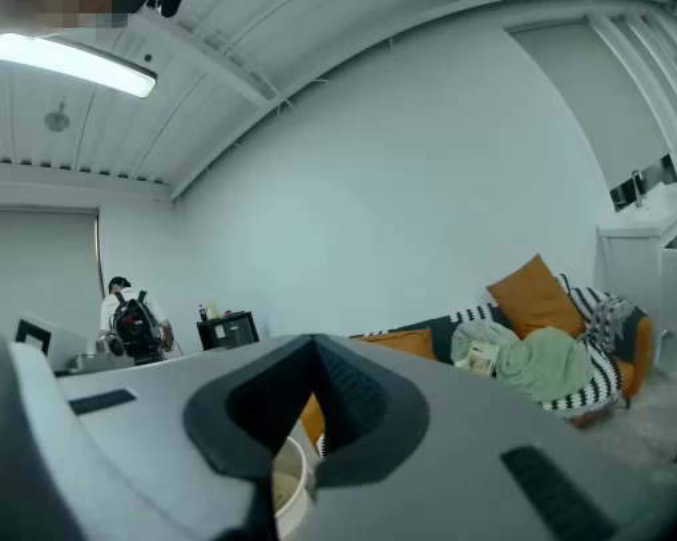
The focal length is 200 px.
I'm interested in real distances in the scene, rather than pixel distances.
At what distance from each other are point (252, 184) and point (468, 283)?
1.932 meters

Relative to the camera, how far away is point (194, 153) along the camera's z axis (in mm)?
1704

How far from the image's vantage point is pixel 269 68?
109.1 cm

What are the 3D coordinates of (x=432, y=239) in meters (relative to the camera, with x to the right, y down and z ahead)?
(0.598, -0.179, 1.226)

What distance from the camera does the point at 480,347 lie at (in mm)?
919

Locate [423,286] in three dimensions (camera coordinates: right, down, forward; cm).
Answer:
(54.7, 11.1, 128.6)

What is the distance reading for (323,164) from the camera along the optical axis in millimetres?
1411

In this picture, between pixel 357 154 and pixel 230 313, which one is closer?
pixel 357 154

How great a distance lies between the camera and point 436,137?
110.2cm

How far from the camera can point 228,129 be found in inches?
58.48

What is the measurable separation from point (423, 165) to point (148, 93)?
1.834 meters

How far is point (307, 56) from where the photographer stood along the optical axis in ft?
3.571

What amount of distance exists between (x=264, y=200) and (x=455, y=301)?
5.536 feet

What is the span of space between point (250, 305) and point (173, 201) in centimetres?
191.5

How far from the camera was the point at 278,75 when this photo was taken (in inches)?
47.01

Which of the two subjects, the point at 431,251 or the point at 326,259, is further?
the point at 326,259

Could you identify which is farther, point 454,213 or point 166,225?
point 166,225

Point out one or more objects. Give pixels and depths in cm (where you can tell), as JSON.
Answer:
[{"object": "book", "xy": [480, 359], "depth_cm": 88.8}, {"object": "sofa", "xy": [587, 399]}]
